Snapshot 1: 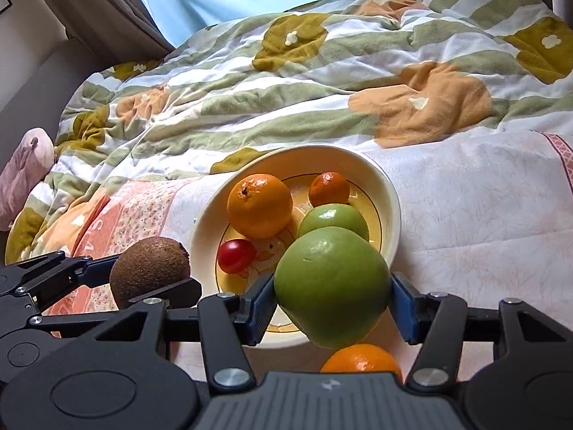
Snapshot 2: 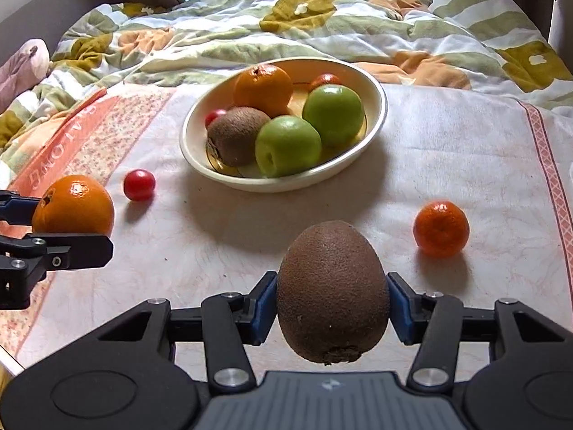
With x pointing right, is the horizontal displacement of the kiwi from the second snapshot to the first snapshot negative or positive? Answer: Negative.
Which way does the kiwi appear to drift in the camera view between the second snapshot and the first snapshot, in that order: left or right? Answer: Left.
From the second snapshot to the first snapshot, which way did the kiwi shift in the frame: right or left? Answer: Left.
